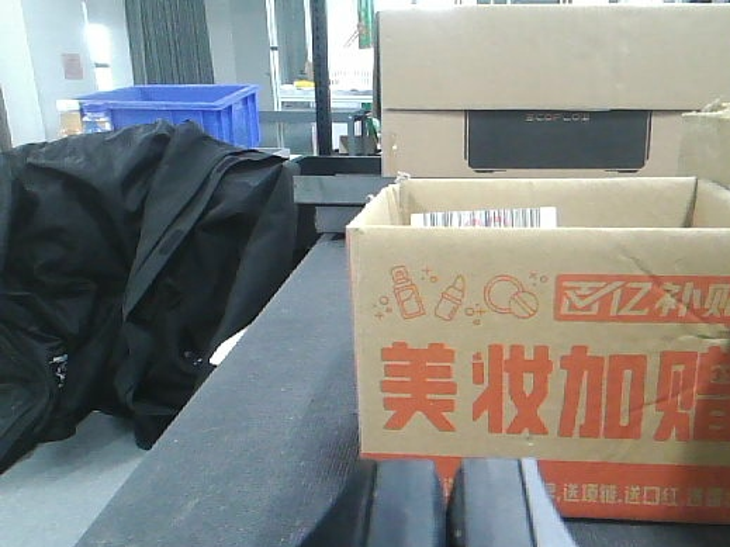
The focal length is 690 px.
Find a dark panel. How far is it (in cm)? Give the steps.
Position in the image: (559, 141)
Endpoints: (466, 140), (649, 140)
Size in the image = 649 - 466 = 183 px
Physical size: about 22.9 cm
Distance = focal length * physical size / size in the image = 690 * 22.9 / 183 = 86.3 cm
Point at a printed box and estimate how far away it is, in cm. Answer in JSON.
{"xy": [563, 352], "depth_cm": 32.8}
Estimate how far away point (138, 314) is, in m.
0.989
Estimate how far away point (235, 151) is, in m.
1.044
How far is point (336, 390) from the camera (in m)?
0.509
